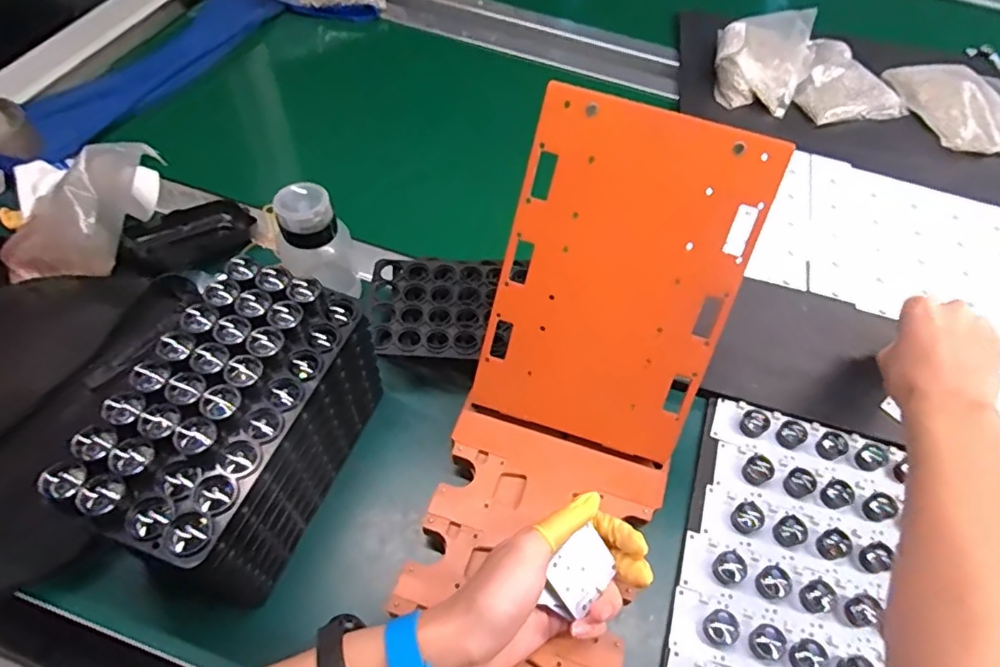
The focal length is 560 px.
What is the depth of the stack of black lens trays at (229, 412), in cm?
39.0
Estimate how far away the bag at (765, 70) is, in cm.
75.7
